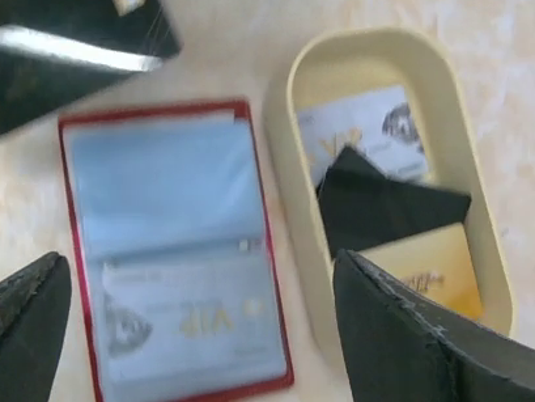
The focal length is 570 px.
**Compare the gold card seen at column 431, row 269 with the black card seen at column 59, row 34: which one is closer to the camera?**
the black card

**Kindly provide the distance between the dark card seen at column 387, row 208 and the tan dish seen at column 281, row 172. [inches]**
~2.4 inches

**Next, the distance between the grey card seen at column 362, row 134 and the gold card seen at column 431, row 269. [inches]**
~3.3 inches

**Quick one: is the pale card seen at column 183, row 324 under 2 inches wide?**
no

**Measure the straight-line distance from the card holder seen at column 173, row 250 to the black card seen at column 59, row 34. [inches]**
~4.8 inches

